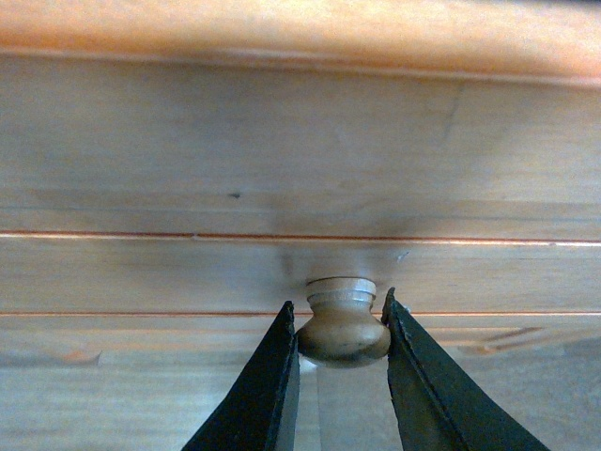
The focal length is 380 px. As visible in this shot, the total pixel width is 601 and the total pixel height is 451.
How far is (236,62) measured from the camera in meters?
0.042

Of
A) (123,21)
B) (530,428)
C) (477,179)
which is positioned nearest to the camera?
(123,21)

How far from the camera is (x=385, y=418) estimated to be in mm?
386

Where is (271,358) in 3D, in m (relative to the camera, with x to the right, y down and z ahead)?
(-0.006, 0.026, 0.075)

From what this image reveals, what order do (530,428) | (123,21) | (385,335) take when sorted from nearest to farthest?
(123,21)
(385,335)
(530,428)

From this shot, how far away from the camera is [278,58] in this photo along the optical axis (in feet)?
0.139

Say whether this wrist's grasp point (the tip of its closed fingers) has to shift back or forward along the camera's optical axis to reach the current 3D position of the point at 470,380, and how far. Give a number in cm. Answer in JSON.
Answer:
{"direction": "back", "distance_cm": 2.9}

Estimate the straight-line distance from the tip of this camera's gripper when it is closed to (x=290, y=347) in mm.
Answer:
26

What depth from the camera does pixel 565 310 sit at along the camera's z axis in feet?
0.436

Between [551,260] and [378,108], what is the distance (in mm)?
62

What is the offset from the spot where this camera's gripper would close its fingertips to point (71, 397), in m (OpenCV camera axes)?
(-0.237, 0.145, 0.270)

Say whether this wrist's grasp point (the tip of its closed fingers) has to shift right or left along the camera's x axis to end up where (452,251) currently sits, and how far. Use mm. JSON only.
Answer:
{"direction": "right", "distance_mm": 25}

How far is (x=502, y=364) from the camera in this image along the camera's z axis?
0.418 m

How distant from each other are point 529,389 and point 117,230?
480 millimetres

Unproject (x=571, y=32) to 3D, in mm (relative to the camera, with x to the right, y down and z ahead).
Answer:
(32, -23, 44)

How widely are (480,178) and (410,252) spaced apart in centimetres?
2.5

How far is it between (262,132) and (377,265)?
0.156 feet

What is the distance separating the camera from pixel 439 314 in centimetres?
13.6

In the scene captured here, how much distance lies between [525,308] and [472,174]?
0.305ft

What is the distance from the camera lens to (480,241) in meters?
0.075

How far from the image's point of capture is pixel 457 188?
0.061 m

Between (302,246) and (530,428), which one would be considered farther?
(530,428)

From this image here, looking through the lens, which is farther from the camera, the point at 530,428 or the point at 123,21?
the point at 530,428

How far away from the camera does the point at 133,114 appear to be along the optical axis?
0.049 m

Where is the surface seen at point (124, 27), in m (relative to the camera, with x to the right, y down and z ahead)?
(-0.020, -0.023, 0.041)

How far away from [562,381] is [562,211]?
0.462 meters

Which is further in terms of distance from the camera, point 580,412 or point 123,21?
point 580,412
